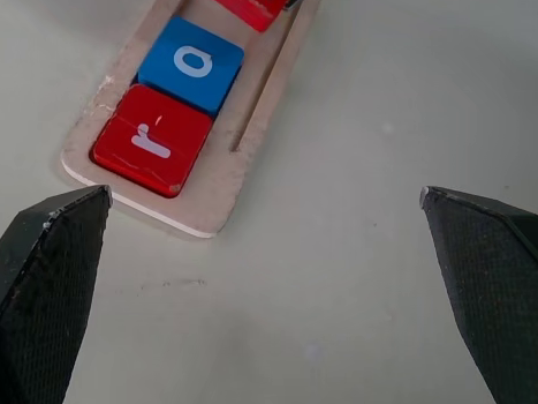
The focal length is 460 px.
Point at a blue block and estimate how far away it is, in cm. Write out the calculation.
Pixel: (191, 64)
Edge pixels: (153, 46), (230, 85)
Span in the image = √((230 - 153)² + (85 - 46)²) = 86 px
True span ≈ 3.2 cm
Depth = focal length · true span / span in the image = 460 · 3.2 / 86 = 17.1 cm
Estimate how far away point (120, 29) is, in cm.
17.4
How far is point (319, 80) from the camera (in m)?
0.187
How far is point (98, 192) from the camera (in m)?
0.097
